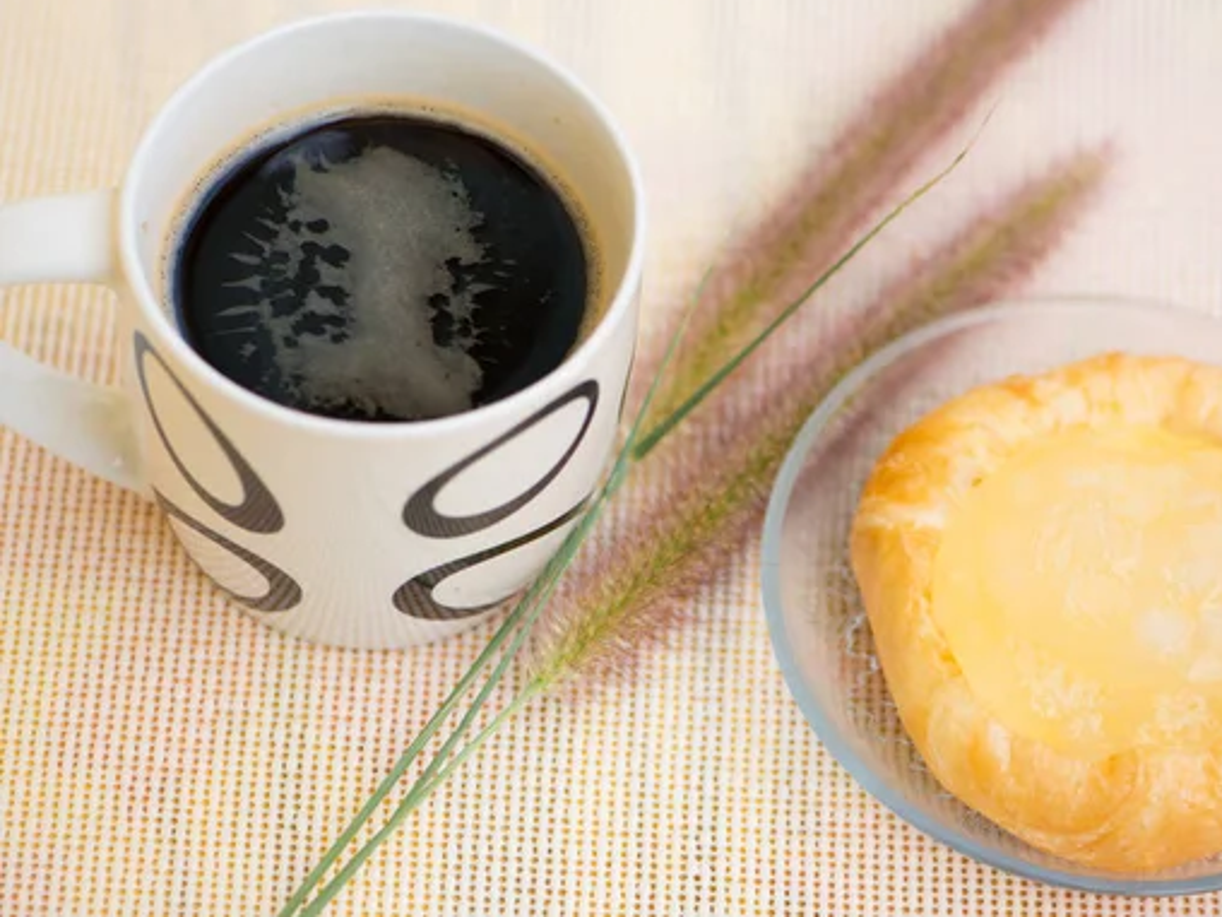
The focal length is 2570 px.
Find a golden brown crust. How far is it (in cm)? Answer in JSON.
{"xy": [1141, 778], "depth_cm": 42.2}
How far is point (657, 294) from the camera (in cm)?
48.7
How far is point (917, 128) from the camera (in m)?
0.501
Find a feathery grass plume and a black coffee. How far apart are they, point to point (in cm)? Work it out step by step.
Feathery grass plume: at (763, 434), depth ≈ 47.2 cm
Black coffee: at (381, 270), depth ≈ 39.9 cm
Difference across the image ≈ 6.6 cm
Depth difference = 47.2 − 39.9 = 7.3 cm
Total distance = √(difference across the image² + depth difference²) = √(6.6² + 7.3²) = 9.8 cm
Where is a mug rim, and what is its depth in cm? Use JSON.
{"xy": [357, 424], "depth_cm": 36.9}
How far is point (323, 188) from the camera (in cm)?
40.7
